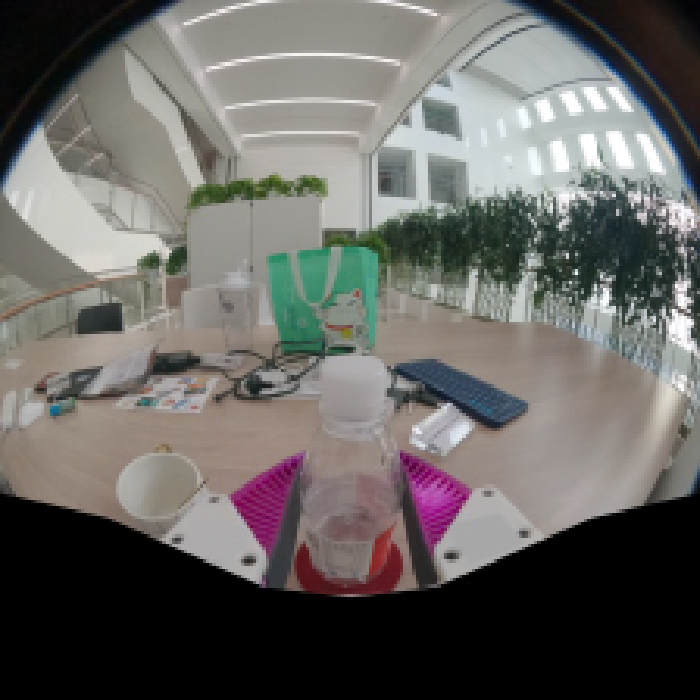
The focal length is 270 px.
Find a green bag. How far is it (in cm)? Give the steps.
Location: (317, 295)
Endpoints: (321, 251), (325, 345)
Apparent size = sqrt((325 - 321)^2 + (345 - 251)^2) = 94 px
Real size ≈ 22.3 cm
Depth = focal length * real size / apparent size = 270 * 22.3 / 94 = 64.1 cm
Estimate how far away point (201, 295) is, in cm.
101.0
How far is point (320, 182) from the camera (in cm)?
264.4
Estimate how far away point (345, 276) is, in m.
0.619
